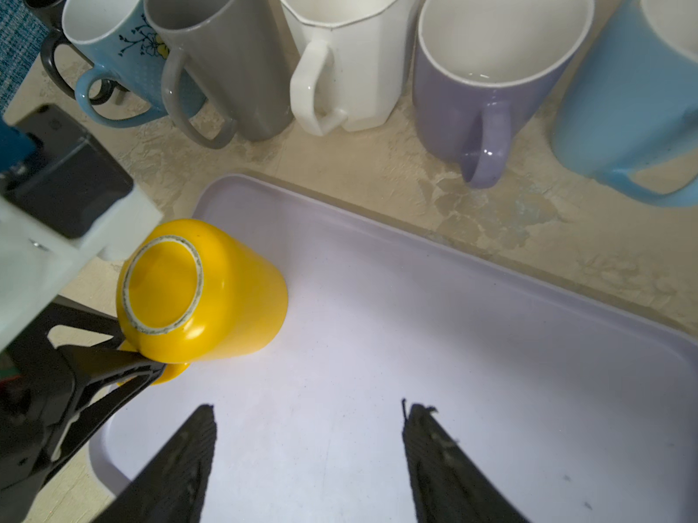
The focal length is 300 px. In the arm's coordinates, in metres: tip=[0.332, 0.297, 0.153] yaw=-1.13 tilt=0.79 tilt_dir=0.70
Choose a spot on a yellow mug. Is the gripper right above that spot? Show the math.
Yellow mug: at (203, 295)
Where the gripper would land: (352, 383)
Gap right in the picture ≈ -0.065 m
Gap up in the picture ≈ 0.048 m
Picture right, in the arm's axes = (cos(yaw), sin(yaw)) = (cos(-1.13), sin(-1.13)) = (0.427, -0.904)
Picture up, in the arm's axes = (-sin(yaw), cos(yaw)) = (0.904, 0.427)
Move = gap right × picture right + gap up × picture up = -0.065 × (0.427, -0.904) + 0.048 × (0.904, 0.427) = (0.016, 0.079) m
Goal = tip + move = (0.332, 0.297) + (0.016, 0.079) = (0.348, 0.376) m
Length of the move = √(0.016² + 0.079²) = 0.081 m
Lined up (within 0.02 m)? 0.081 ≥ 0.02, so no
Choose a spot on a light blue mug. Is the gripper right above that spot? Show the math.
Light blue mug: at (648, 104)
Where the gripper would land: (352, 383)
Gap right in the picture ≈ 0.159 m
Gap up in the picture ≈ 0.128 m
Picture right, in the arm's axes = (cos(yaw), sin(yaw)) = (cos(-1.13), sin(-1.13)) = (0.427, -0.904)
Picture up, in the arm's axes = (-sin(yaw), cos(yaw)) = (0.904, 0.427)
Move = gap right × picture right + gap up × picture up = 0.159 × (0.427, -0.904) + 0.128 × (0.904, 0.427) = (0.184, -0.089) m
Goal = tip + move = (0.332, 0.297) + (0.184, -0.089) = (0.516, 0.208) m
Length of the move = √(0.184² + (-0.089)²) = 0.204 m
Lined up (within 0.02 m)? 0.204 ≥ 0.02, so no
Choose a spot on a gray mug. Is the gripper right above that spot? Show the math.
Gray mug: at (220, 37)
Where the gripper would land: (352, 383)
Gap right in the picture ≈ -0.062 m
Gap up in the picture ≈ 0.203 m
Picture right, in the arm's axes = (cos(yaw), sin(yaw)) = (cos(-1.13), sin(-1.13)) = (0.427, -0.904)
Picture up, in the arm's axes = (-sin(yaw), cos(yaw)) = (0.904, 0.427)
Move = gap right × picture right + gap up × picture up = -0.062 × (0.427, -0.904) + 0.203 × (0.904, 0.427) = (0.157, 0.143) m
Goal = tip + move = (0.332, 0.297) + (0.157, 0.143) = (0.489, 0.440) m
Length of the move = √(0.157² + 0.143²) = 0.212 m
Lined up (within 0.02 m)? 0.212 ≥ 0.02, so no
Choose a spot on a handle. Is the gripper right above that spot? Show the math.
Handle: at (316, 57)
Where the gripper would land: (352, 383)
Gap right in the picture ≈ 0.000 m
Gap up in the picture ≈ 0.173 m
Picture right, in the arm's axes = (cos(yaw), sin(yaw)) = (cos(-1.13), sin(-1.13)) = (0.427, -0.904)
Picture up, in the arm's axes = (-sin(yaw), cos(yaw)) = (0.904, 0.427)
Move = gap right × picture right + gap up × picture up = 0.000 × (0.427, -0.904) + 0.173 × (0.904, 0.427) = (0.156, 0.074) m
Goal = tip + move = (0.332, 0.297) + (0.156, 0.074) = (0.488, 0.371) m
Length of the move = √(0.156² + 0.074²) = 0.173 m
Lined up (within 0.02 m)? 0.173 ≥ 0.02, so no
